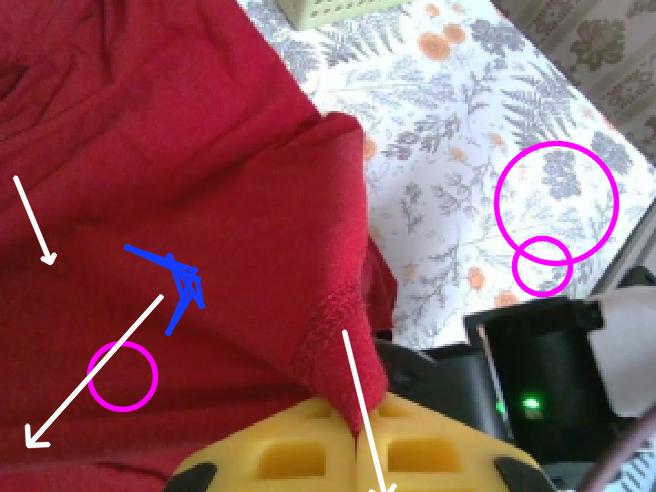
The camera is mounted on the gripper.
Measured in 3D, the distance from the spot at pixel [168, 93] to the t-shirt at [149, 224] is 118 mm.
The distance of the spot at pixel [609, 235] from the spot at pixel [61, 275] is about 512 mm.
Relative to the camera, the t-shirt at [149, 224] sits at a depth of 309 mm.
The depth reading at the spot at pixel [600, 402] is 177 mm.
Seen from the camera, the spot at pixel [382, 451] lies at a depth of 66 mm.
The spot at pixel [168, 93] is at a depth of 359 mm.
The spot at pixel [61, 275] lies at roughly 290 mm from the camera.
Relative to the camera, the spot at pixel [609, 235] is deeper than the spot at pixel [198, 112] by 110 mm.
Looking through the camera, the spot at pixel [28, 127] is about 329 mm away.
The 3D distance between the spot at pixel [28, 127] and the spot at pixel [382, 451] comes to 365 mm.
